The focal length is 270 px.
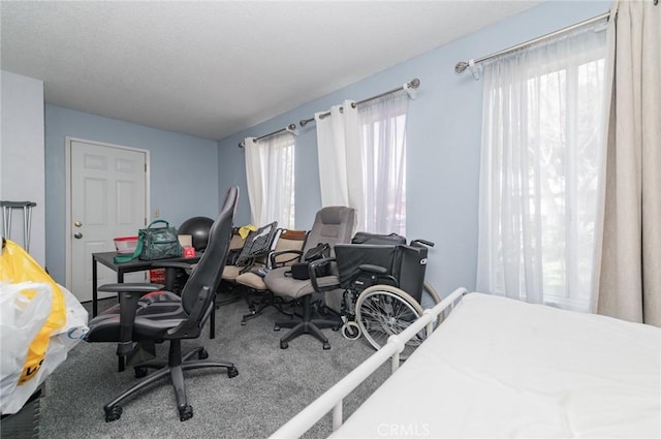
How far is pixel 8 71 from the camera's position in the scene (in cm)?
241

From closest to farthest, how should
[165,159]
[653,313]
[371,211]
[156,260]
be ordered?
[653,313], [156,260], [371,211], [165,159]

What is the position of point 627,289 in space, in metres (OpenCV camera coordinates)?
(1.48, 0.35, 1.33)

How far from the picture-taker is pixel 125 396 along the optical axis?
1.33 metres

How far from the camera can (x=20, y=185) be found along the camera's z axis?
2.43 m

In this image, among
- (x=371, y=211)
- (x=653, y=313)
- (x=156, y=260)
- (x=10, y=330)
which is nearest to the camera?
(x=10, y=330)

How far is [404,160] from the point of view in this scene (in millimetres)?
2340

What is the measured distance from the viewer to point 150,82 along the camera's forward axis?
2639 millimetres

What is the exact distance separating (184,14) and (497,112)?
2.19 metres

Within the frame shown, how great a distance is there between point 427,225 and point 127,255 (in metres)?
2.34

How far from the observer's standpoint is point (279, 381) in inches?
63.5

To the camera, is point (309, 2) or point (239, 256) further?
point (239, 256)

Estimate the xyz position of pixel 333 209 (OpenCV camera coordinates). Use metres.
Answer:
(0.02, -0.10, 2.49)

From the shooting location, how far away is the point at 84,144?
3367 mm

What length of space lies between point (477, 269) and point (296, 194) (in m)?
2.17

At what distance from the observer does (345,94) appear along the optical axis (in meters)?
2.81

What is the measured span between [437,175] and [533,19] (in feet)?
3.73

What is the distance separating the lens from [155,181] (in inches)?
156

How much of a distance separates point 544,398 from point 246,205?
4.02 metres

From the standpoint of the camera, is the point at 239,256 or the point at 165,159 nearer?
the point at 239,256

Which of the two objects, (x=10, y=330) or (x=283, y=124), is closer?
(x=10, y=330)

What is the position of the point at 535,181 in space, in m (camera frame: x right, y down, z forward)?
(1.29, -0.24, 1.68)

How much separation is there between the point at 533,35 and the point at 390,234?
5.38 ft
